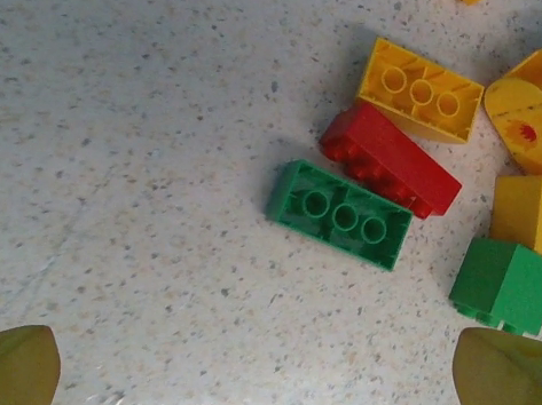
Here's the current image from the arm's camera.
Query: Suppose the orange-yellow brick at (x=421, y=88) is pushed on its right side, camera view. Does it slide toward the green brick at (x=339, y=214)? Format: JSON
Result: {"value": "yes"}
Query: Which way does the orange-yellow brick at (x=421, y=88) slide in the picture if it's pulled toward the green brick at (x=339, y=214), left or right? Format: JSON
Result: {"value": "left"}
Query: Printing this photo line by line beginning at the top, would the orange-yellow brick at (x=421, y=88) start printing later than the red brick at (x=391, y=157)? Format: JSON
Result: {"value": "no"}
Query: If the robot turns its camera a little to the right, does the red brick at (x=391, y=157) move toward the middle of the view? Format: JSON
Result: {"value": "yes"}
